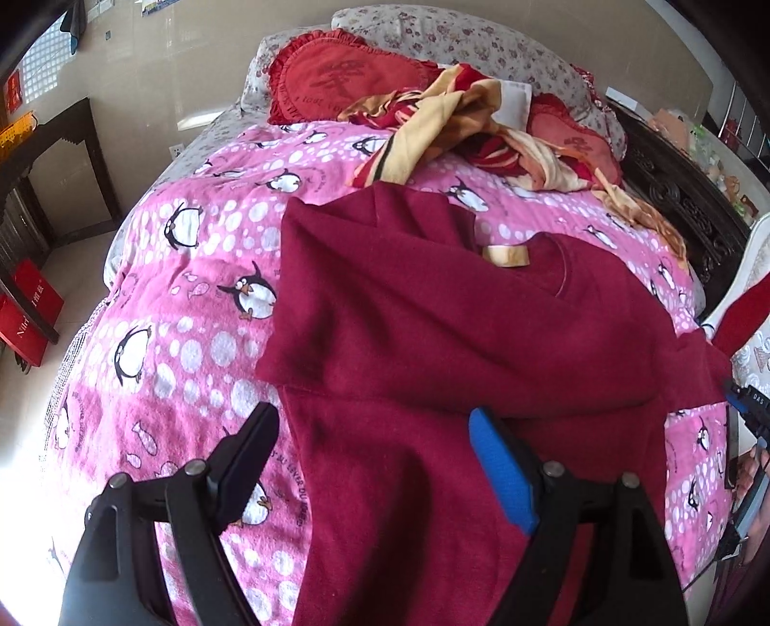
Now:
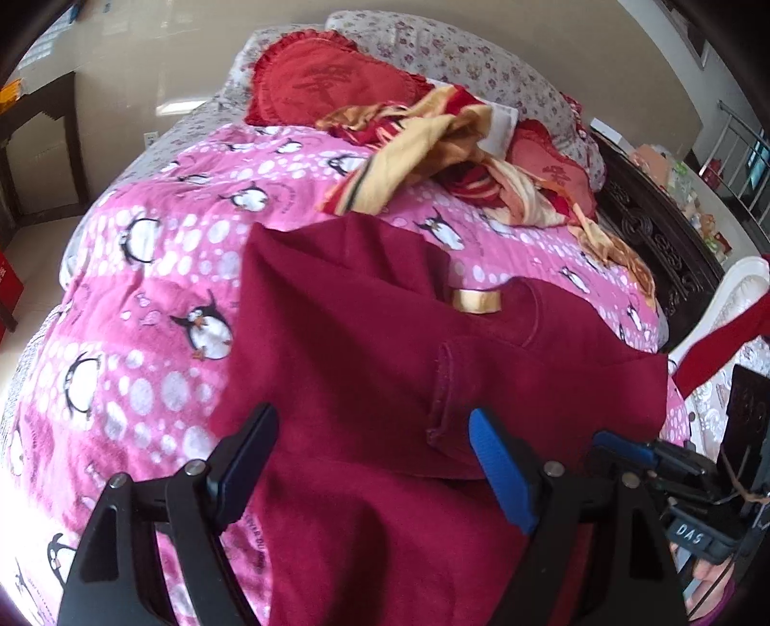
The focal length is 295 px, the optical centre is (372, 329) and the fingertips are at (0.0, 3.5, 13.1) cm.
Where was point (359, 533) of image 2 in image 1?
[401, 478]
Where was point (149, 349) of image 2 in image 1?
[198, 314]
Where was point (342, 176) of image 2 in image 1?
[368, 156]
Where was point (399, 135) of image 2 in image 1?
[415, 114]
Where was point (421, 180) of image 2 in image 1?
[442, 153]
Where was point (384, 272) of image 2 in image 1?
[414, 231]
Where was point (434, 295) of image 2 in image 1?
[464, 250]
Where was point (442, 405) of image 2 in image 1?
[482, 347]
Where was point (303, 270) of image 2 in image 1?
[340, 234]
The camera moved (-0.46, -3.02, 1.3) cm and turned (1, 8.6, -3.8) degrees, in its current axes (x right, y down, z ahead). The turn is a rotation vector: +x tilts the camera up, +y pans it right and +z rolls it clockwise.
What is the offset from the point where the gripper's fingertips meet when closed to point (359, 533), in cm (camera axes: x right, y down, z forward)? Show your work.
Same point in image 1: (401, 478)
Lens distortion: too large to triangulate
Depth: about 14.4 cm
Right of the camera: about -0.7 cm
Down from the camera: about 12.0 cm
Offset = (right, down, depth) - fingertips = (-0.7, 12.0, 14.4) - (0.0, 3.5, 13.1) = (-0.7, 8.5, 1.3) cm
If I closed now, would that point be between the fingertips? no
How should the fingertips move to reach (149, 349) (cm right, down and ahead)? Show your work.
Same point in image 1: (198, 314)
Lens distortion: too large to triangulate
Depth: about 15.7 cm
Right of the camera: about -15.0 cm
Down from the camera: about 1.3 cm
Offset = (right, down, depth) - fingertips = (-15.0, 1.3, 15.7) - (0.0, 3.5, 13.1) = (-15.0, -2.2, 2.6) cm
If I closed now, would that point be between the fingertips? no
